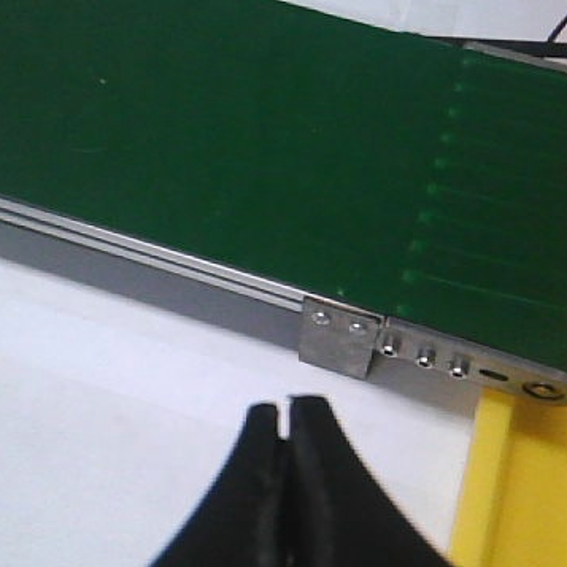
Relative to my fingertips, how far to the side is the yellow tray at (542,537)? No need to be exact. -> right by 4 in
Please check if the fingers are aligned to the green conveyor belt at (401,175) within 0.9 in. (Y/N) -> N
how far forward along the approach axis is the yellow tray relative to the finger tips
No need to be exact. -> about 7 in
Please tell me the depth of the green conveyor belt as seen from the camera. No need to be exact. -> about 14 in
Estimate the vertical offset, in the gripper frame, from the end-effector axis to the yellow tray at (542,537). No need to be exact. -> down by 7 in
